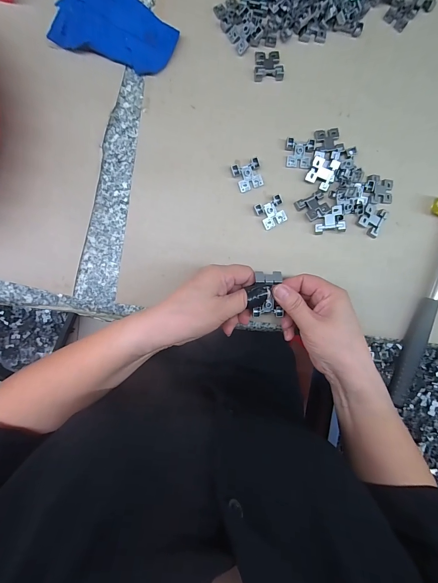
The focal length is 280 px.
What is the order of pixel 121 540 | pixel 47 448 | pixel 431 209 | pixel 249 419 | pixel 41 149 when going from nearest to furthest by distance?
pixel 121 540 < pixel 47 448 < pixel 249 419 < pixel 41 149 < pixel 431 209

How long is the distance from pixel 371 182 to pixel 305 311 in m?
0.181

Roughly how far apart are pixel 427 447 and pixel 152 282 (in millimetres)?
668

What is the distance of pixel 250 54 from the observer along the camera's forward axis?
315mm

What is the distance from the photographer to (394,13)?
0.325 meters

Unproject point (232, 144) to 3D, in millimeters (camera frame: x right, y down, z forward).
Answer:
(15, -167, 317)

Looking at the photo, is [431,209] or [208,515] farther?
[431,209]

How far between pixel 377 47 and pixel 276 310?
34.0cm

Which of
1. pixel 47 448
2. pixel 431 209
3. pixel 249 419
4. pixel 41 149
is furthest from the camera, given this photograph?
pixel 431 209

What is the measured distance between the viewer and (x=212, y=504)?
0.150m

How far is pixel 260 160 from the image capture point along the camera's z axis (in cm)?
31.8

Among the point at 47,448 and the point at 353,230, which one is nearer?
the point at 47,448

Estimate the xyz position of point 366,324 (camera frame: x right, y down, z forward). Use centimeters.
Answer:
(17.8, 3.9, 33.6)

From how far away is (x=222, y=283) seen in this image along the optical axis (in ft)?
0.853

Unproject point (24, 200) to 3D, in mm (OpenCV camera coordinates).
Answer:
(-208, -97, 298)

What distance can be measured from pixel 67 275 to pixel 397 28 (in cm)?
47.9

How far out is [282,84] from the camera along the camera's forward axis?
1.044ft

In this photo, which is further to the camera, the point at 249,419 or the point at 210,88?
the point at 210,88

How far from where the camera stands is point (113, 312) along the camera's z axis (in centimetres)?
31.3

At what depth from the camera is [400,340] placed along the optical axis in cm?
33.3

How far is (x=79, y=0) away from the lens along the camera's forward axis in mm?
284

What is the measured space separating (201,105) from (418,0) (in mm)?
279

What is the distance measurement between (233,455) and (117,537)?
78mm
